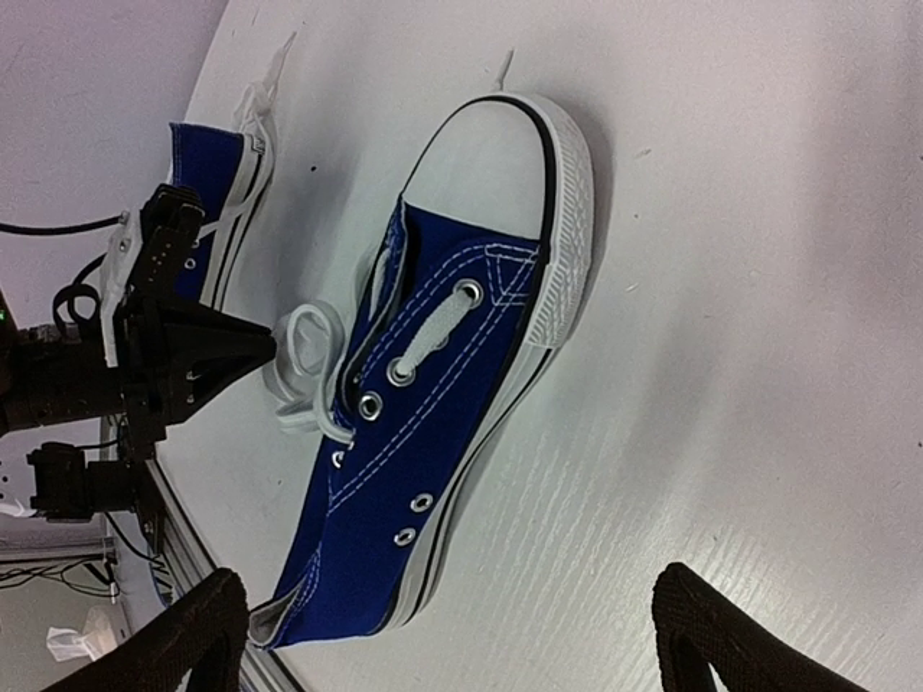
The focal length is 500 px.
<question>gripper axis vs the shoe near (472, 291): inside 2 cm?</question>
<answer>No</answer>
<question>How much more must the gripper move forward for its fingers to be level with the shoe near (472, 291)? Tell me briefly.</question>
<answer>Roughly 8.5 cm ahead of the tips.</answer>
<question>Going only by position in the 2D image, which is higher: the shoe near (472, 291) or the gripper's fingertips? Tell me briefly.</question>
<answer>In the 2D image, the shoe near (472, 291) appears higher than the gripper's fingertips.</answer>
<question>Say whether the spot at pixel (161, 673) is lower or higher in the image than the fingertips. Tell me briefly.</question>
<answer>In the image, the spot at pixel (161, 673) appears lower than the fingertips.</answer>
